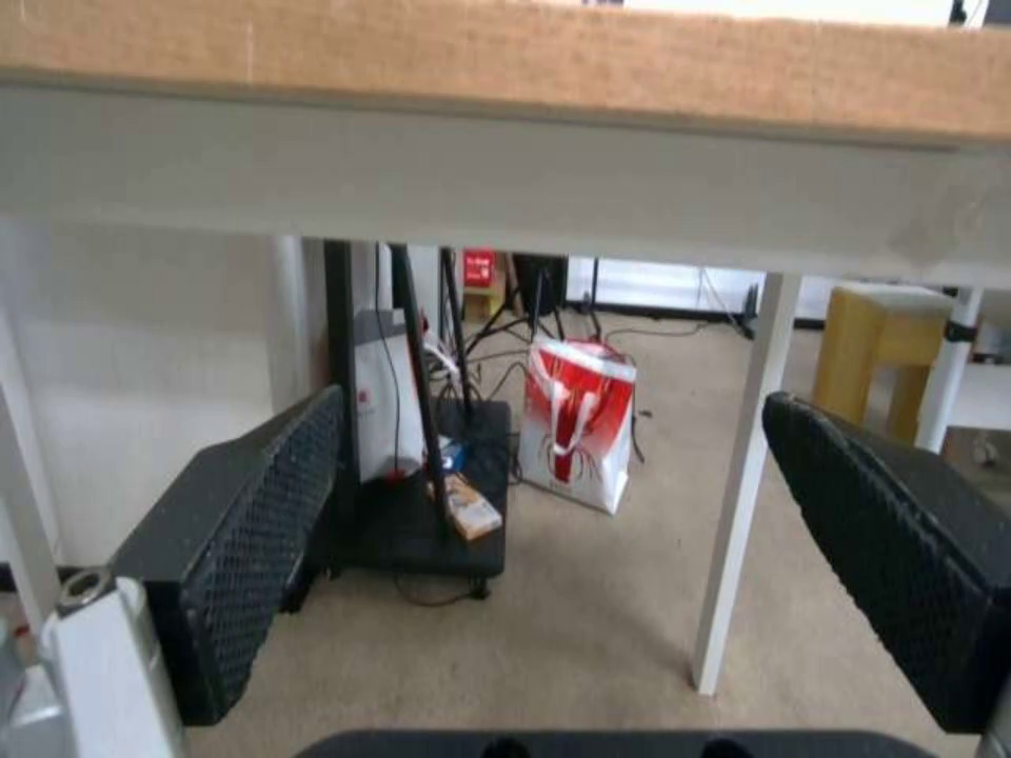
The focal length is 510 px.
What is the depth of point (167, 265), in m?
0.848
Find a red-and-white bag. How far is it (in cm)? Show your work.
Position in the image: (580, 385)
Endpoints: (523, 420), (631, 431)
Size in the image = sqrt((631 - 523)^2 + (431 - 420)^2) = 109 px
Physical size: about 29.1 cm
Distance = focal length * physical size / size in the image = 510 * 29.1 / 109 = 136.2 cm
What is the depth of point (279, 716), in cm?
85.1
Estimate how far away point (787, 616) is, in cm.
110.3
